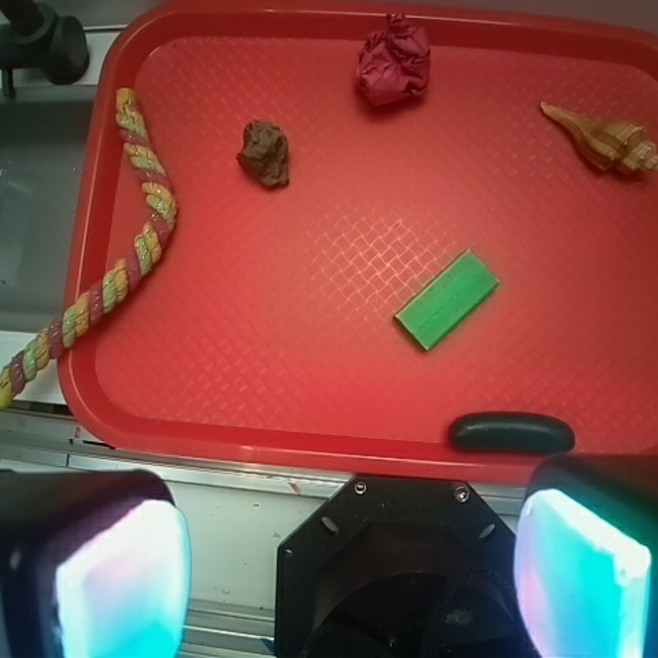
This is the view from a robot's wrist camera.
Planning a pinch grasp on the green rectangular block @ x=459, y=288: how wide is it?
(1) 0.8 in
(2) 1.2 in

2

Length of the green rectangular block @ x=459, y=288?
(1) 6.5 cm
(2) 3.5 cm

1

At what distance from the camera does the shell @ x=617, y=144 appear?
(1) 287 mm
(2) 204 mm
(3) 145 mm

1

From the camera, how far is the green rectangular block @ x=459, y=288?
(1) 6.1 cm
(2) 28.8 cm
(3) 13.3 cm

2

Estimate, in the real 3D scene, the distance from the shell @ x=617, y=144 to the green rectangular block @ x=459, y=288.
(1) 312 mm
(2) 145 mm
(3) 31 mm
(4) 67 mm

2

